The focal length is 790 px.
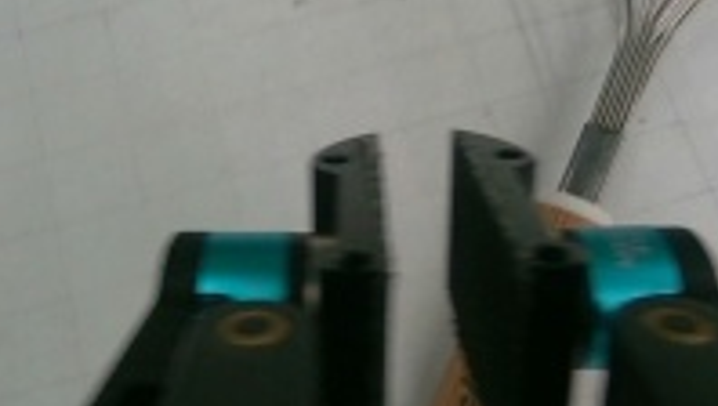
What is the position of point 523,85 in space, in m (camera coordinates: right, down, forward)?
(0.044, -0.032, 0.213)

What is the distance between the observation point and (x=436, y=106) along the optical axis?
0.21 metres

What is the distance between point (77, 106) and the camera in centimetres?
21.1

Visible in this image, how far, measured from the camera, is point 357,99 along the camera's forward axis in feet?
0.70

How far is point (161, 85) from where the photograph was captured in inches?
8.37

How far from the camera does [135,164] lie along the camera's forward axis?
8.14 inches

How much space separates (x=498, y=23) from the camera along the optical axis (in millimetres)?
218

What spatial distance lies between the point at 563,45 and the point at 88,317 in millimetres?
144

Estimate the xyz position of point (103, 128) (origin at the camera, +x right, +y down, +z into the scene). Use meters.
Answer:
(-0.069, -0.020, 0.209)

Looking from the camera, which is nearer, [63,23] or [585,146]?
[585,146]

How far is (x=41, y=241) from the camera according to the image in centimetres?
20.1

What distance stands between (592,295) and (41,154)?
0.17 metres

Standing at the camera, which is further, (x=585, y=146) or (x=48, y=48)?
(x=48, y=48)

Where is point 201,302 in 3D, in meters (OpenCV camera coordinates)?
(-0.016, 0.010, 0.082)

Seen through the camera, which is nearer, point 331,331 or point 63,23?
point 331,331

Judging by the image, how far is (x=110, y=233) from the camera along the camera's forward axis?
0.663 ft

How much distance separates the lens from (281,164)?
0.679 ft

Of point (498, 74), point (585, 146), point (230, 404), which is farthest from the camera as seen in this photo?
point (498, 74)

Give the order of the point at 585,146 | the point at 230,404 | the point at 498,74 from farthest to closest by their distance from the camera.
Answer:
the point at 498,74
the point at 585,146
the point at 230,404

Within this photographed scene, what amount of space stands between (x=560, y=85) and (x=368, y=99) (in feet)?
0.17

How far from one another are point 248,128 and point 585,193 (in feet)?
0.29

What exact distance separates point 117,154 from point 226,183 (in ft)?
0.10

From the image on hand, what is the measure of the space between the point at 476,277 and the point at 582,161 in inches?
4.18
